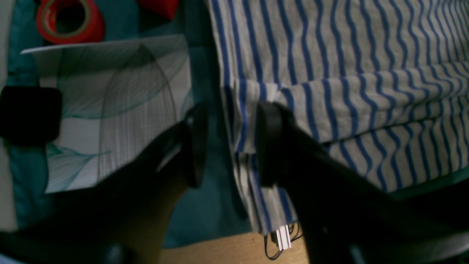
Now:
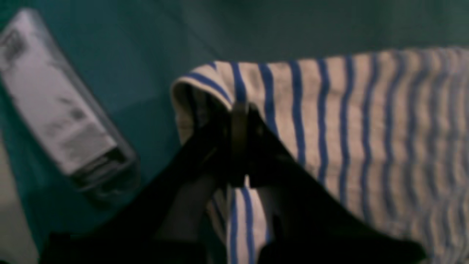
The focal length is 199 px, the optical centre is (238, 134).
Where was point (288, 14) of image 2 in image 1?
out of view
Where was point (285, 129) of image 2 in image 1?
out of view
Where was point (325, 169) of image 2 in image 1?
out of view
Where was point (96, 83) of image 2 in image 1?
out of view
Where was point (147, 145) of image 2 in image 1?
out of view
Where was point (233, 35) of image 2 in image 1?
out of view
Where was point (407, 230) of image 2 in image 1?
[365, 8]
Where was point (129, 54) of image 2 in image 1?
out of view
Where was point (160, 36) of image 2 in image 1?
out of view
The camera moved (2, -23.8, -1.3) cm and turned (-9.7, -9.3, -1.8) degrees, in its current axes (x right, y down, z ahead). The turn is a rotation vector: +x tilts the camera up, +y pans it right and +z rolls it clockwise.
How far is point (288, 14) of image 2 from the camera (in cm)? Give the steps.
Same point in image 1: out of view, so can't triangulate
Depth ~ 14.1 cm
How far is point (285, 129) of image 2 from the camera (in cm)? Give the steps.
Same point in image 1: out of view, so can't triangulate
Depth ~ 14.9 cm
